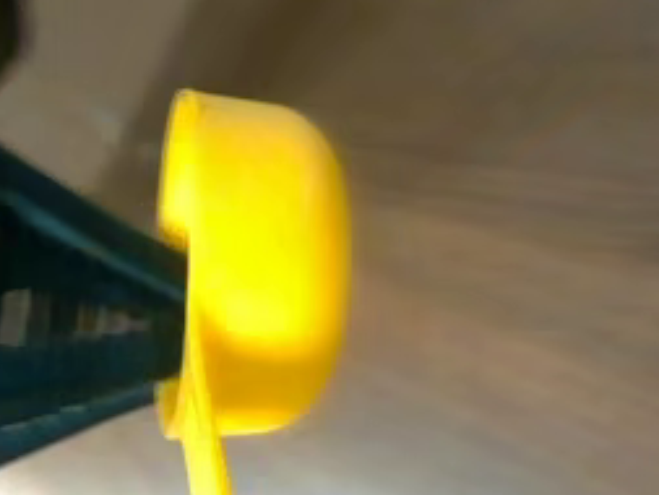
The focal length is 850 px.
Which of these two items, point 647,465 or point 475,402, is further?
point 475,402

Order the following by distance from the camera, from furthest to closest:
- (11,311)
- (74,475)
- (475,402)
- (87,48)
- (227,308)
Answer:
(87,48), (74,475), (475,402), (11,311), (227,308)

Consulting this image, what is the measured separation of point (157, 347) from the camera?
0.17 meters

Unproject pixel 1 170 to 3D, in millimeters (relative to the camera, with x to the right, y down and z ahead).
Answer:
(-67, -16, 168)

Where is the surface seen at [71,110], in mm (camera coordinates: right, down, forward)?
(-273, -143, 881)

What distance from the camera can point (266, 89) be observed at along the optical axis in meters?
0.72

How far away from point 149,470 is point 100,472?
7.3cm

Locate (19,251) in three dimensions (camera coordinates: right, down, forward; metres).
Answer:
(-0.070, 0.001, 0.186)

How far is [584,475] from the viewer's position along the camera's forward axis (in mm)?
362

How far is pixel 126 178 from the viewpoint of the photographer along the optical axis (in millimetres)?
858

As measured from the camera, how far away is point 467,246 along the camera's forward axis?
1.549ft

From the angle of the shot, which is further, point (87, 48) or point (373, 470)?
point (87, 48)

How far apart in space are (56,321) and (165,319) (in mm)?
31

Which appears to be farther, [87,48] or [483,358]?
[87,48]

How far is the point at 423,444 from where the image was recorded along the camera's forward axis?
17.01 inches

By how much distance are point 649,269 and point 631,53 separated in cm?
12.7

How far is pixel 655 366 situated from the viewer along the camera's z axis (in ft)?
1.19

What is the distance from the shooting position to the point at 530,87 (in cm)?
49.3

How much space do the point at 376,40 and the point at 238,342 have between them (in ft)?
1.64

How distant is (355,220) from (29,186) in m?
0.39

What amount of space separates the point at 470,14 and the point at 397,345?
0.23 metres

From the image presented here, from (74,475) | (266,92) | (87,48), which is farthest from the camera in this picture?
(87,48)

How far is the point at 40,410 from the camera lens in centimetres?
16.2
